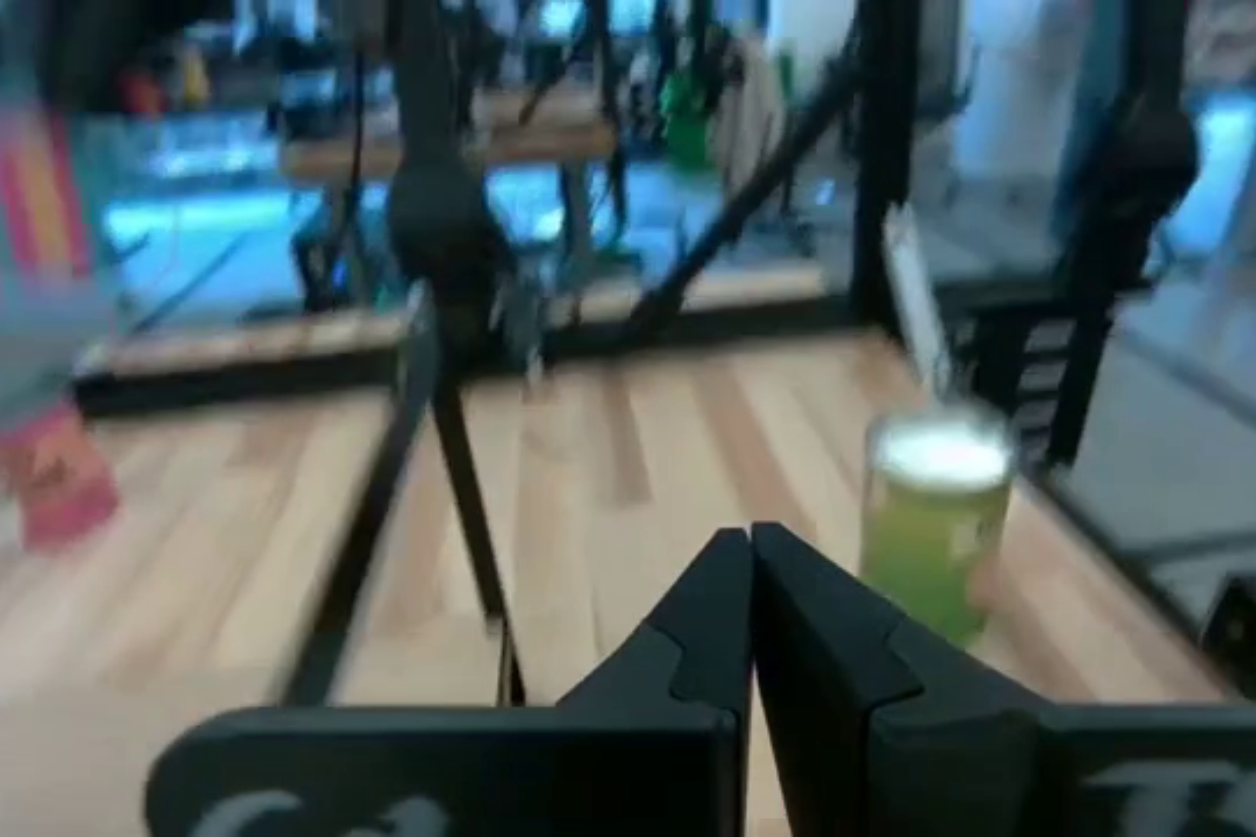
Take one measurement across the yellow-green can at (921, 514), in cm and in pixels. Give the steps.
True size ≈ 5.8 cm
Edge pixels: (866, 503), (998, 530)
Size in pixels = √((998 − 866)² + (530 − 503)²) = 135 px
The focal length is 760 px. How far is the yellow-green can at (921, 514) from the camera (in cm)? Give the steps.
Distance from the camera = focal length × true size ÷ size in pixels = 760 × 5.8 ÷ 135 = 32.7 cm
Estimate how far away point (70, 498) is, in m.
0.479
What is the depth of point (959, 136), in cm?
419.0
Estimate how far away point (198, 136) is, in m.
3.759
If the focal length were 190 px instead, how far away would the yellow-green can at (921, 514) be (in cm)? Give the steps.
Distance from the camera = focal length × true size ÷ size in pixels = 190 × 5.8 ÷ 135 = 8.2 cm
